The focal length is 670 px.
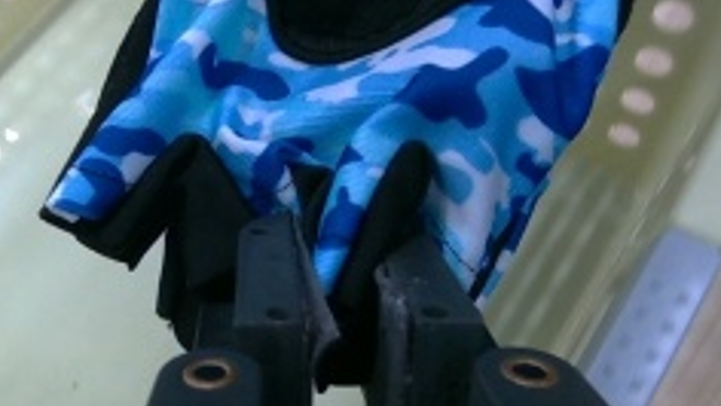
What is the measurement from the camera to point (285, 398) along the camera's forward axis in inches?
2.76

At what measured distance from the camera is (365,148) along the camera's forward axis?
0.279 ft

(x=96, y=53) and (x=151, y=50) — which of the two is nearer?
(x=151, y=50)

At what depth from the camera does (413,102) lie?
0.083 metres

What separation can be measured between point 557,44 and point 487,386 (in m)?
0.045

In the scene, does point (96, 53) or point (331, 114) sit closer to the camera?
point (331, 114)

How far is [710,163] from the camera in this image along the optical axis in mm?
134

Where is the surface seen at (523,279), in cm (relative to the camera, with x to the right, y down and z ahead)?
(4.9, 2.4, 21.1)

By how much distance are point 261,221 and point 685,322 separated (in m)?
0.076

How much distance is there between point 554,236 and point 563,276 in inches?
0.53

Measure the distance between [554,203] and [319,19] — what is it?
0.474ft

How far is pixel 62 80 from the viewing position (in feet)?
0.912

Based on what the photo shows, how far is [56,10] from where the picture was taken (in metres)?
0.300

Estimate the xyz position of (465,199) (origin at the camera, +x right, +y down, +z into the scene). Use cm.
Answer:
(1.3, 0.0, 8.7)

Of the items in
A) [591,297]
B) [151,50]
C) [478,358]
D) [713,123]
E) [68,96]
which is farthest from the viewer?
[68,96]

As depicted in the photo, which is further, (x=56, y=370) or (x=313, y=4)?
(x=56, y=370)

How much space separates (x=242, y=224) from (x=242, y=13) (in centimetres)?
3.1

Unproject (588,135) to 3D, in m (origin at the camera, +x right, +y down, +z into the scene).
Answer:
(0.070, -0.021, 0.217)

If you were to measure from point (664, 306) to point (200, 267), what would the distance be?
0.080 m

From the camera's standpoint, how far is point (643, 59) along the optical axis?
18.2 cm

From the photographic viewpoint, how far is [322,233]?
0.086m

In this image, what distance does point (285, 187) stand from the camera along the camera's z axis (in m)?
0.093

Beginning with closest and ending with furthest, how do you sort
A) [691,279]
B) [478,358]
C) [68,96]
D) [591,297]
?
[478,358]
[691,279]
[591,297]
[68,96]
